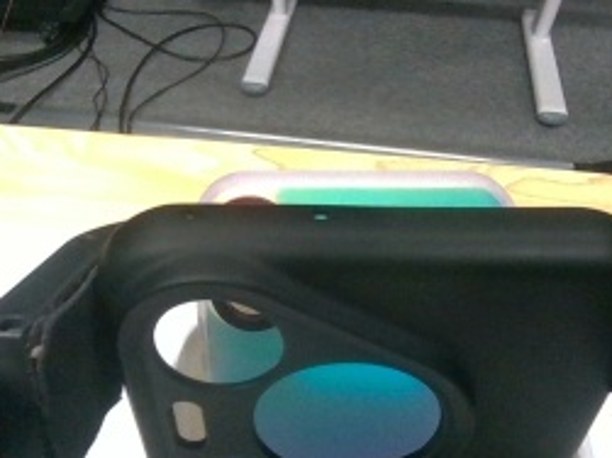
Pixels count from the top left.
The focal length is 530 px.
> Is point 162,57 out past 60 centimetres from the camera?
yes
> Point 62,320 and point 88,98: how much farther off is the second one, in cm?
127.8
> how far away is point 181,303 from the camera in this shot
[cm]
7.3
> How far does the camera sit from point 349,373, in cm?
8.0
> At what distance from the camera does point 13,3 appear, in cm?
134.1
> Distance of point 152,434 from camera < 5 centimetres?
no
